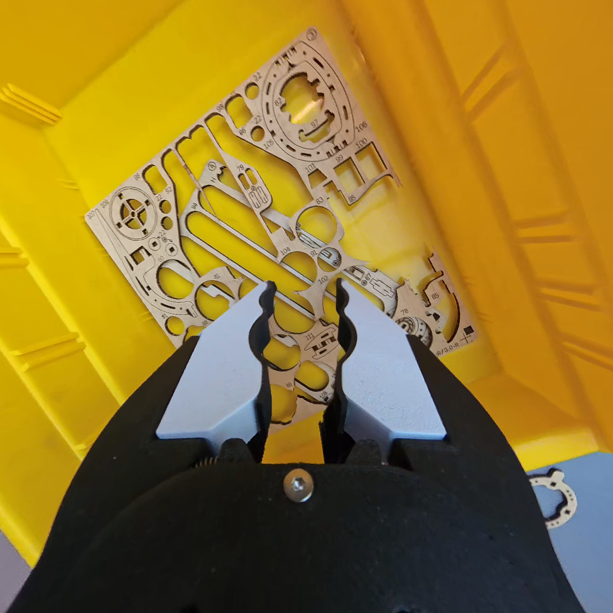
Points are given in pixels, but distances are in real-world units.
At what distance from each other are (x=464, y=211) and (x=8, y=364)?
199 millimetres

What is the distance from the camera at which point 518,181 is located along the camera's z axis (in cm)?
8.3

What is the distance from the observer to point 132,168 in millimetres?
156

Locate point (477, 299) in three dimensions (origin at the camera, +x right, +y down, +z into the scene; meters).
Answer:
(0.093, -0.004, 0.140)

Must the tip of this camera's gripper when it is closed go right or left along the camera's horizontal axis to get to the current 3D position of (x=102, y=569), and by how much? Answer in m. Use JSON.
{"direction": "left", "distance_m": 0.032}

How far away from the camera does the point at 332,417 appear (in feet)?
0.55

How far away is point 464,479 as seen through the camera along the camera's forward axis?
54 mm

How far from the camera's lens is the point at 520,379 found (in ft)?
0.46

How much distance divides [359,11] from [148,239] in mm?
156

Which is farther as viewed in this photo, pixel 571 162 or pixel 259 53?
pixel 259 53

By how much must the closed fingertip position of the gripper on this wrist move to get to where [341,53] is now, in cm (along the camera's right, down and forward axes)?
(1.8, -11.4, -2.2)

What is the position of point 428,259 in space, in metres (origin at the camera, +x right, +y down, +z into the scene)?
(0.067, -0.026, 0.142)

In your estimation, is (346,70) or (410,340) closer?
(410,340)

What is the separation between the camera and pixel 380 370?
80 millimetres

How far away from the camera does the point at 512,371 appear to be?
0.14m

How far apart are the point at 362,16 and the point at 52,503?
0.775ft

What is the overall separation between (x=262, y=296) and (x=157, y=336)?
0.09 metres

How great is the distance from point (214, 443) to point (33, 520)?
8.7cm

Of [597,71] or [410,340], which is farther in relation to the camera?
[410,340]

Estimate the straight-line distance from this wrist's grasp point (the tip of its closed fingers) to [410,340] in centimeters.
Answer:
7.7

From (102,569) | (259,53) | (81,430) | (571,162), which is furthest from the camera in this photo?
(259,53)

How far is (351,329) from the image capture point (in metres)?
0.10

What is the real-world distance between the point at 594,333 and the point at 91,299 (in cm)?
21.8

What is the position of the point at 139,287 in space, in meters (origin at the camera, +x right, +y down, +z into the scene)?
(-0.104, -0.012, 0.161)

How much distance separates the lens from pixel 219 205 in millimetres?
153

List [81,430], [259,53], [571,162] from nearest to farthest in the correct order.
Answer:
1. [571,162]
2. [81,430]
3. [259,53]

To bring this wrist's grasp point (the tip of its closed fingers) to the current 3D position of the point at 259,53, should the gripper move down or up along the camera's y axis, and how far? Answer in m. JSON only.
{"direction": "up", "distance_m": 0.119}
